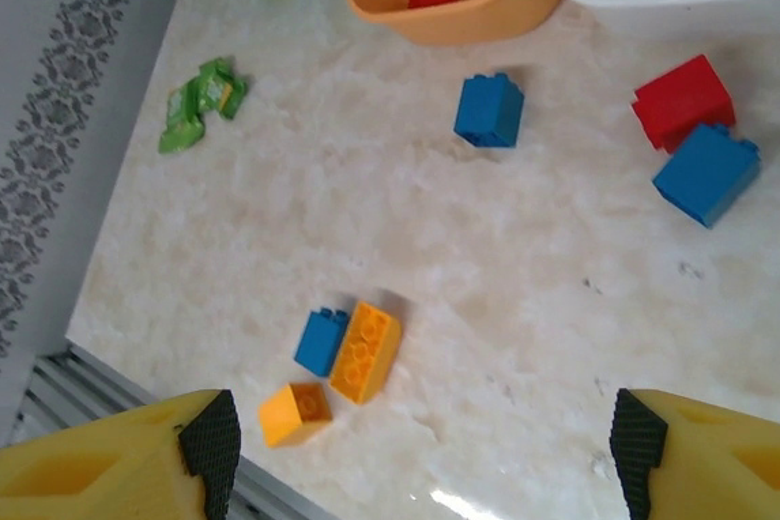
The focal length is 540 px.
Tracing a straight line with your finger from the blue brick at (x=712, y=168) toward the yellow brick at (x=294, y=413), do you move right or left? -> Left
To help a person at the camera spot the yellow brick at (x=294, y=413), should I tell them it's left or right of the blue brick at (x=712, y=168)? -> Left
